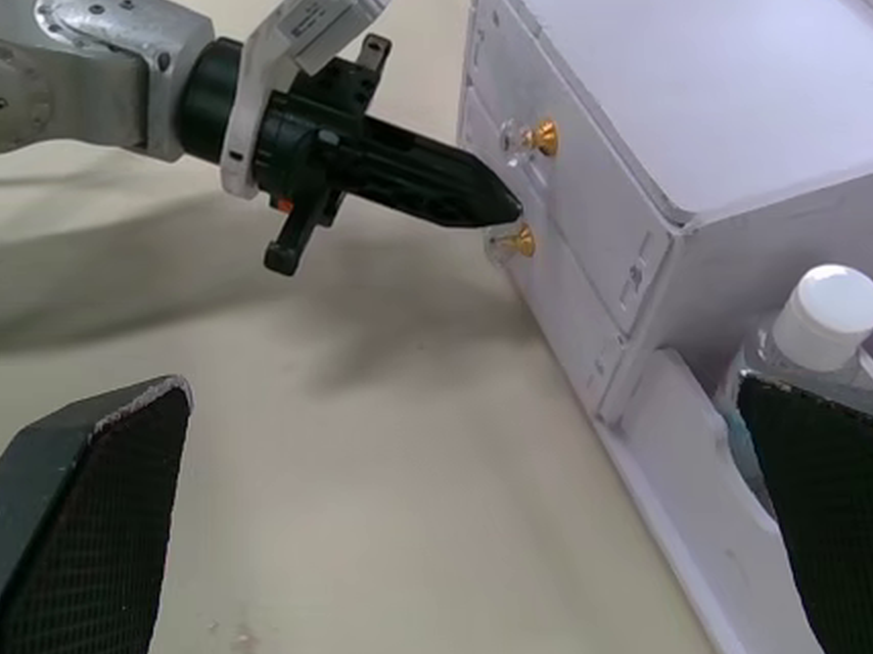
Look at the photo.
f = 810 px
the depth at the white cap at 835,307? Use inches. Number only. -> 8.4
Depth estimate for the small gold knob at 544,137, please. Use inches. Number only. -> 11.1
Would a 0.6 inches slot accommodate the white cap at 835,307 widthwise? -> No.
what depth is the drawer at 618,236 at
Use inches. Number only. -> 10.2
